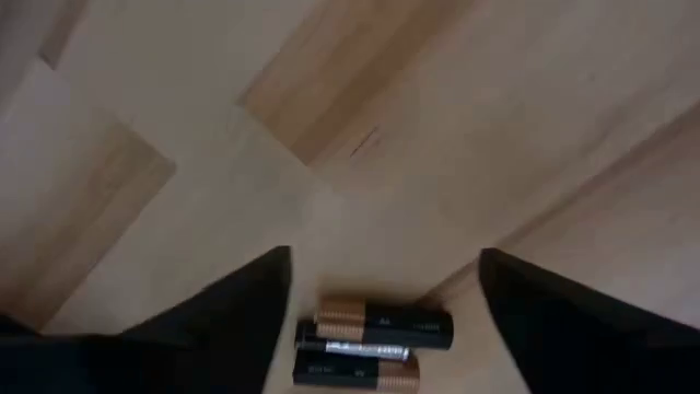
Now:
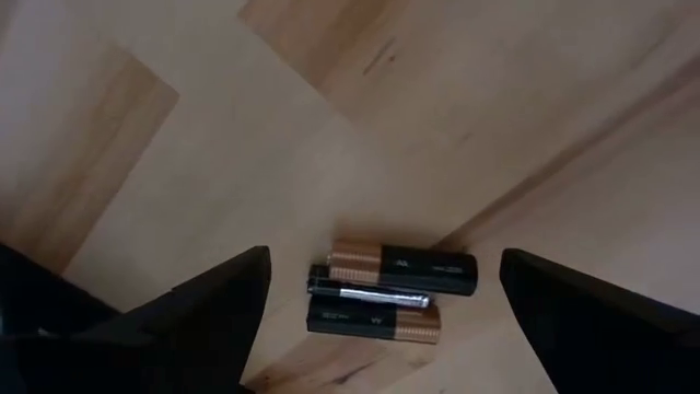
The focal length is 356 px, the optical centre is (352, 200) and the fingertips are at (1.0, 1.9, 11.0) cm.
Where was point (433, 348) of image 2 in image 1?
out of view
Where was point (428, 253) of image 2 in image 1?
[408, 310]
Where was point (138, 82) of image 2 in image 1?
[137, 154]
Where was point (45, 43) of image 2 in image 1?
[48, 117]
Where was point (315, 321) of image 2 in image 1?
[301, 374]
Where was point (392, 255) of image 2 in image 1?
[375, 314]
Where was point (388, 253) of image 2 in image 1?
[372, 311]
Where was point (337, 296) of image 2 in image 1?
[323, 351]
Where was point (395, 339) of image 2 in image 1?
[377, 390]
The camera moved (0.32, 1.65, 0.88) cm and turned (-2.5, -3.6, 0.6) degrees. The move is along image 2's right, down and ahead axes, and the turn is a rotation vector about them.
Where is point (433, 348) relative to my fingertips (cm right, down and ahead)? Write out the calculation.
In image 1: out of view, so can't triangulate
Depth ≈ 14.9 cm
Right of the camera = (x - centre x) · depth / focal length = (433 - 352) · 14.9 / 356 = 3.4 cm
Down from the camera = (y - centre y) · depth / focal length = (348 - 200) · 14.9 / 356 = 6.2 cm
From the fingertips = (right, down, depth) - fingertips = (3.4, 6.2, 14.9) - (1.0, 1.9, 11.0) = (2.4, 4.3, 3.9) cm
Is that point where the fingertips would close? no
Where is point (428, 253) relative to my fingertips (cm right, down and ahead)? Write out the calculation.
In image 1: (408, 310)
Lens distortion: small
Corrected for the turn = (408, 310) rotated by (2.5, 3.6, -0.6) degrees = (431, 294)
Shift in y = 294 - 253 = 41 px
Pixels from centre = 294 - 200 = 94 px
Depth = (focal length · move down - pixels from centre · move ahead) / shift = (356 · 1.65 - 94 · 0.88) / 41 = (587.4 - 82.72) / 41 = 504.68 / 41 = 12.3 cm
Right of the camera = (x - centre x) · depth / focal length = (428 - 352) · 12.3 / 356 = 2.6 cm
Down from the camera = (y - centre y) · depth / focal length = (253 - 200) · 12.3 / 356 = 1.8 cm
From the fingertips = (right, down, depth) - fingertips = (2.6, 1.8, 12.3) - (1.0, 1.9, 11.0) = (1.6, -0.1, 1.3) cm
Is that point where the fingertips would close? maybe
